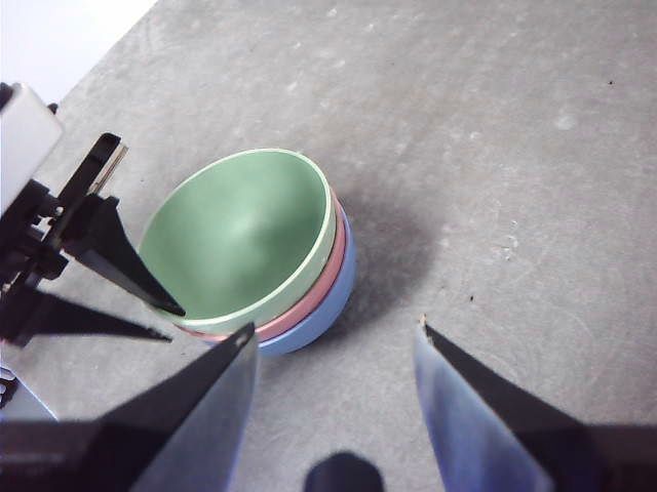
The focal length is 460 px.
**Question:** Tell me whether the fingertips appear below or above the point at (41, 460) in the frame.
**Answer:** Above

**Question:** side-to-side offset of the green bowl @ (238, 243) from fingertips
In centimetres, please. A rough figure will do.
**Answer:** Left: 8 cm

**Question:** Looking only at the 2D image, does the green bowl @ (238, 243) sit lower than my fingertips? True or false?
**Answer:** False

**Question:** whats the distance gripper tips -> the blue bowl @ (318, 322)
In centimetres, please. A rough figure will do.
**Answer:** 20 cm

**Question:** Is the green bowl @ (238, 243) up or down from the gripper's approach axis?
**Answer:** Down

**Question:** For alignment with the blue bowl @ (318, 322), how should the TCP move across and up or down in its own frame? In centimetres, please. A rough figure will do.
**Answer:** Left: 1 cm and down: 10 cm

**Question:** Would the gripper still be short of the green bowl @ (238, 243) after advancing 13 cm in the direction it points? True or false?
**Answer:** True

